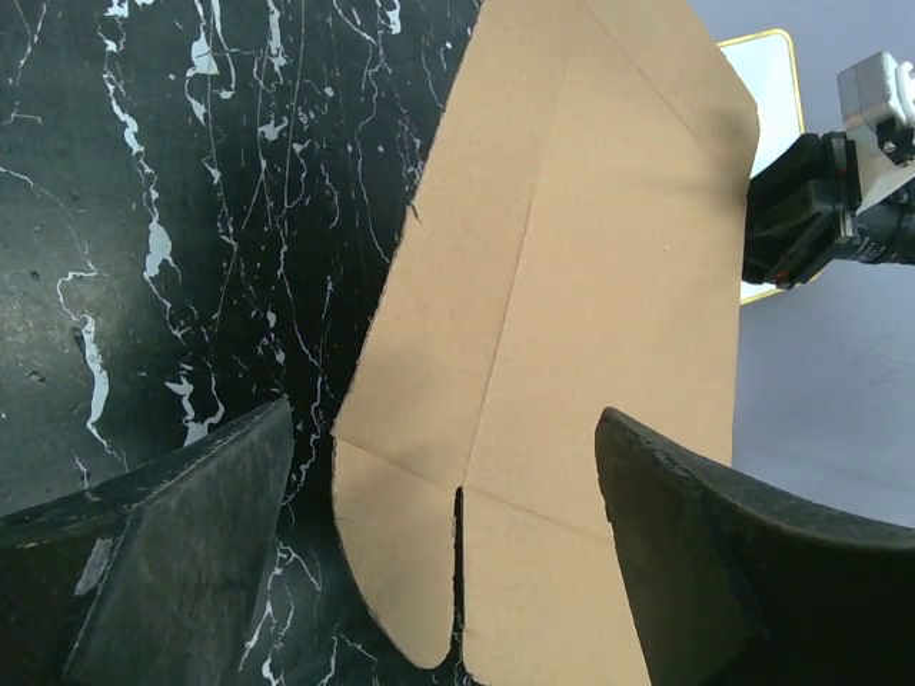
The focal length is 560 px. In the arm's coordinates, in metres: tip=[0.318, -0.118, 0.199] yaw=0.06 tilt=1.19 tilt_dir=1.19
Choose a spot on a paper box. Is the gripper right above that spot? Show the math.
Paper box: at (572, 272)
Where the gripper would land: (370, 417)
Error right in the picture: about 0.109 m
Error up in the picture: about 0.065 m
Picture right, in the arm's axes = (cos(yaw), sin(yaw)) = (cos(0.06), sin(0.06)) = (0.998, 0.060)
Picture up, in the arm's axes = (-sin(yaw), cos(yaw)) = (-0.060, 0.998)
Move = error right * picture right + error up * picture up = 0.109 * (0.998, 0.060) + 0.065 * (-0.060, 0.998) = (0.105, 0.071) m
Goal = tip + move = (0.318, -0.118) + (0.105, 0.071) = (0.423, -0.047) m
Length of the move = sqrt(0.105^2 + 0.071^2) = 0.127 m
Lined up (within 0.02 m)? 0.127 >= 0.02, so no
